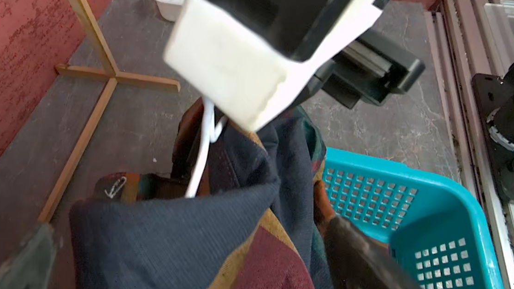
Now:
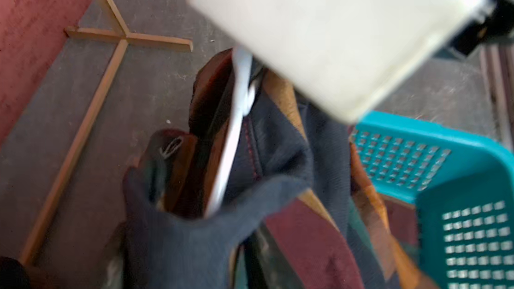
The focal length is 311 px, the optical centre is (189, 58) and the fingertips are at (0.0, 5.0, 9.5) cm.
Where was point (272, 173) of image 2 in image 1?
[242, 186]
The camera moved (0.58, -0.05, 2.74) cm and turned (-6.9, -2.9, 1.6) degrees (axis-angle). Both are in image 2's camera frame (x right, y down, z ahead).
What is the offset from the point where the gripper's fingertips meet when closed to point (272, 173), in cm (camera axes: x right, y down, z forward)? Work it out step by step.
In image 1: (242, 186)
Lens distortion: small, but non-square pixels can throw off triangulation
Depth ≈ 9.8 cm
Right of the camera ≈ 2.6 cm
Down from the camera ≈ 3.4 cm
From the fingertips = (right, down, depth) - fingertips = (2.6, 3.4, 9.8) - (0.0, 5.0, 9.5) = (2.6, -1.6, 0.3) cm
Would closing now pinch that exact spot? maybe
